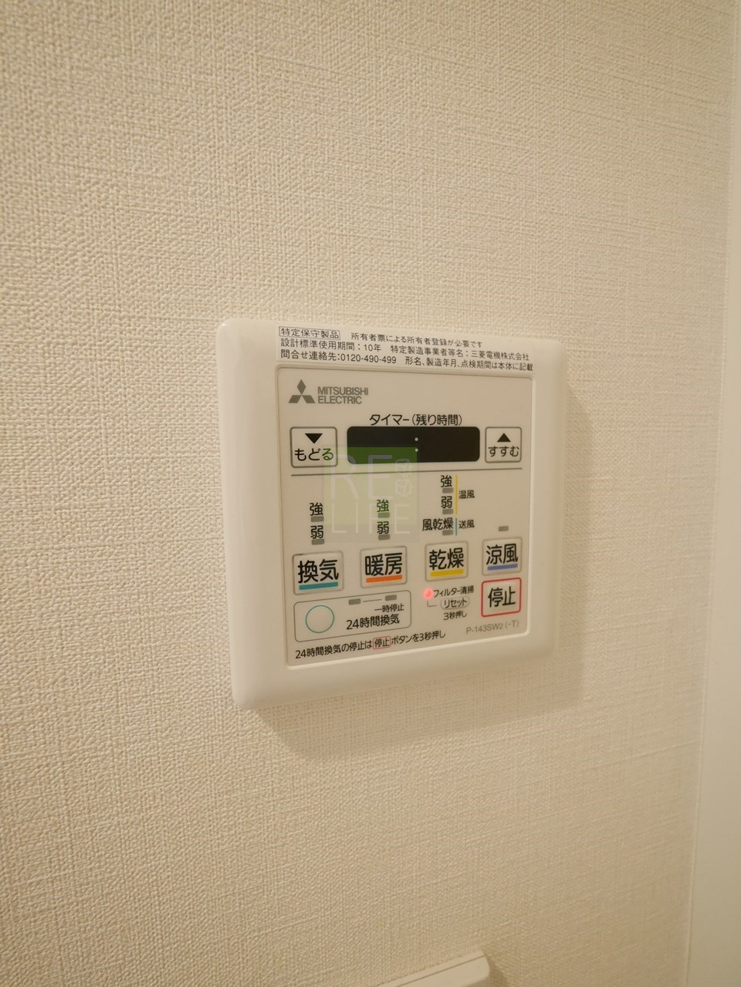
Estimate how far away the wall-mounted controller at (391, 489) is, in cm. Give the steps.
Opposite edges: (321, 325), (321, 697)
Physical size ≈ 12.6 cm
Size in pixels = 697 - 325 = 372 px
Focal length ≈ 400 px
Distance = focal length · physical size / size in pixels = 400 · 12.6 / 372 = 13.5 cm
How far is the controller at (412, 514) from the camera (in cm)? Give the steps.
Opposite edges: (322, 325), (322, 697)
Physical size ≈ 12.6 cm
Size in pixels = 697 - 325 = 372 px
Distance = focal length · physical size / size in pixels = 400 · 12.6 / 372 = 13.5 cm
